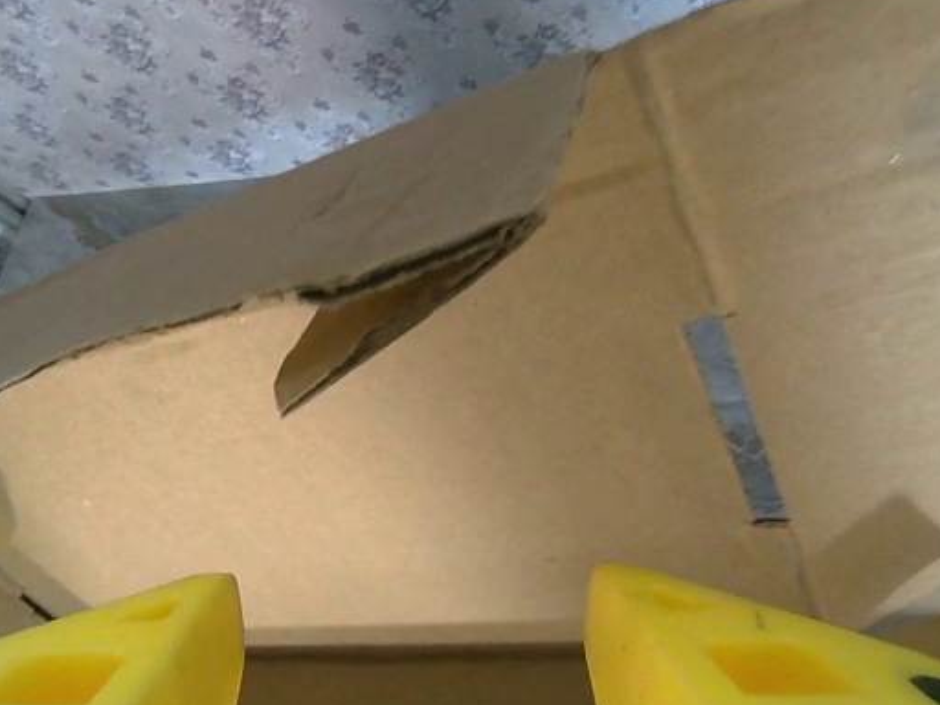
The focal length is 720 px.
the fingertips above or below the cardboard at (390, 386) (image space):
below
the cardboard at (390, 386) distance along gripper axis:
6.1 centimeters
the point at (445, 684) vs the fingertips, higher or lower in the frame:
lower
